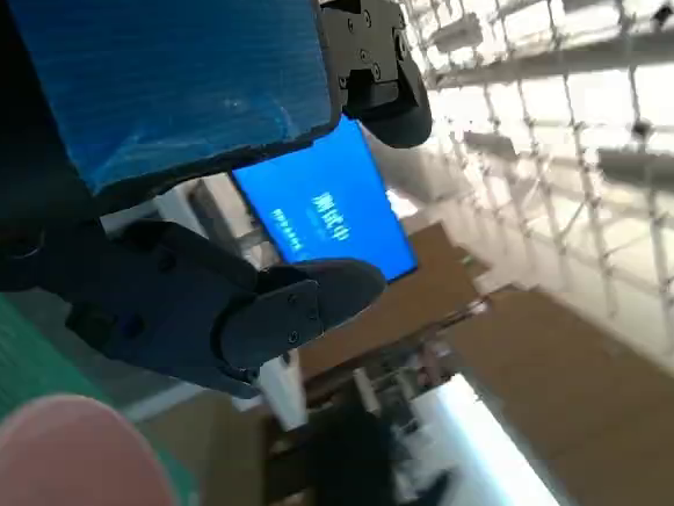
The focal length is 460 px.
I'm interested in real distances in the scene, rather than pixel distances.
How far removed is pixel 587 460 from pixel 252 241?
6.967ft

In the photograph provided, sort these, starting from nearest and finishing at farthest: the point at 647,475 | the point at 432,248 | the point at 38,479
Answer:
the point at 38,479 → the point at 647,475 → the point at 432,248

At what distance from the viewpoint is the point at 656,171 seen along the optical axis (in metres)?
2.812

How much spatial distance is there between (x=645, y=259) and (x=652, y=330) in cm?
49.8

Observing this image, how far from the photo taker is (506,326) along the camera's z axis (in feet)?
11.377

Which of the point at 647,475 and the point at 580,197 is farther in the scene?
the point at 580,197

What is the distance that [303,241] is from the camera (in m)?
1.266

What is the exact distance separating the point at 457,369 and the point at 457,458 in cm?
67.4

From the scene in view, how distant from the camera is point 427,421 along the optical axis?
308.2 cm

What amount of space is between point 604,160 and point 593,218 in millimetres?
546

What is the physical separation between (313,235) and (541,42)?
2.901 m

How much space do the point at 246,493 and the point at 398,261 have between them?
1.975 metres

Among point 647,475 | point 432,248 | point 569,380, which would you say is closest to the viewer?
point 647,475

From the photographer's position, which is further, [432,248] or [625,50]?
[432,248]

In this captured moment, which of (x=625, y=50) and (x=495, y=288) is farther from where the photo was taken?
(x=495, y=288)

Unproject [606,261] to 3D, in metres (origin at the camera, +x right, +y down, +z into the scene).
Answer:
(2.140, 0.069, 3.566)

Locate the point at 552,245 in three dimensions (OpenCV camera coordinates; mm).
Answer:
(1987, -69, 4150)

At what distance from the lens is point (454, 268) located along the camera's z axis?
367.2 centimetres

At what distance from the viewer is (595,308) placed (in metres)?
3.520

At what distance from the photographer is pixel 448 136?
500.8cm

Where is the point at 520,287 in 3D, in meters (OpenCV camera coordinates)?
(1.587, 0.296, 3.907)

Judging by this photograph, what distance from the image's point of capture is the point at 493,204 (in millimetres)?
4804

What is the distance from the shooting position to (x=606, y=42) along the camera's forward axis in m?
2.725
